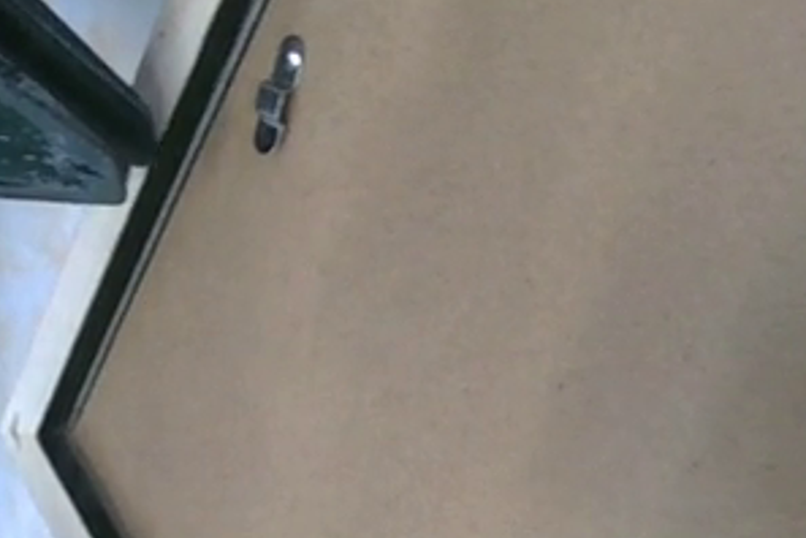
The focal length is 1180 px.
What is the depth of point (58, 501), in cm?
30.0
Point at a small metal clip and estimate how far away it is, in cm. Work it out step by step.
Pixel: (278, 88)
Edge pixels: (262, 153), (290, 37)
Size in pixels = sqrt((290 - 262)**2 + (153 - 37)**2) = 119 px
True size ~ 2.3 cm
Depth = focal length * true size / size in pixels = 1180 * 2.3 / 119 = 22.8 cm
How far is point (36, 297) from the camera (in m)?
0.328
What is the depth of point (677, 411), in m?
0.175
